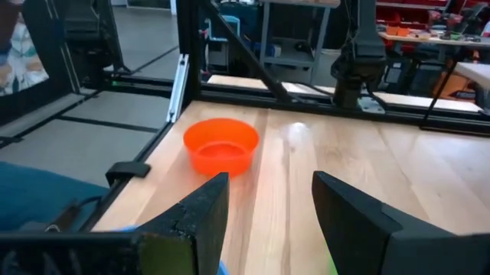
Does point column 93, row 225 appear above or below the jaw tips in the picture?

below

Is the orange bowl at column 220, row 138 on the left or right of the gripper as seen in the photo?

left

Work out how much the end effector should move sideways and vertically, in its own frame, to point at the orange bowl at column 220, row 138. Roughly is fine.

left 0.06 m, then down 0.10 m

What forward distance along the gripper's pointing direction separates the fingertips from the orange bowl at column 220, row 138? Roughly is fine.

around 0.31 m

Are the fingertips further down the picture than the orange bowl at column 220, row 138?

yes

